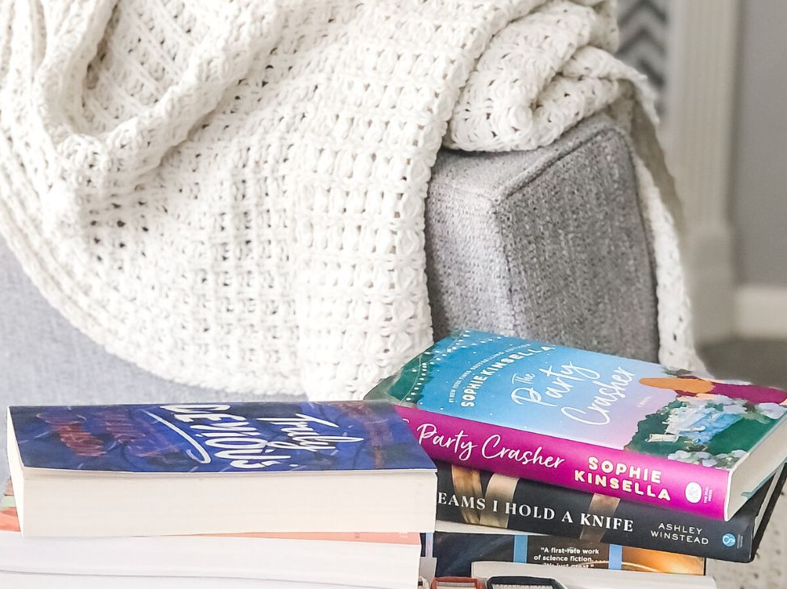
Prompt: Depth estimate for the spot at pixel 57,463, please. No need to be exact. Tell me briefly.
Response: I'd estimate 4 ft.

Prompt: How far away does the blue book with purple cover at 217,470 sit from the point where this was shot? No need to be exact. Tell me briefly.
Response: Maybe 4 ft.

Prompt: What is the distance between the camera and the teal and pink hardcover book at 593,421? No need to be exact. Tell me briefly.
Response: It's 4 ft away.

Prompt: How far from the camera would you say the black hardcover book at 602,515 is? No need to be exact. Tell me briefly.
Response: Roughly 4 ft.

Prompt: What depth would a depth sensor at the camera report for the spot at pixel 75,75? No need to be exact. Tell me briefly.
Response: Maybe 6 ft.

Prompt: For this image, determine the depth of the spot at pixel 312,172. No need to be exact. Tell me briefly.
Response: It's roughly 5 ft from the lens.

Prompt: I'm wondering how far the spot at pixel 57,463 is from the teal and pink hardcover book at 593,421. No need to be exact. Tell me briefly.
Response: About 1 ft apart.

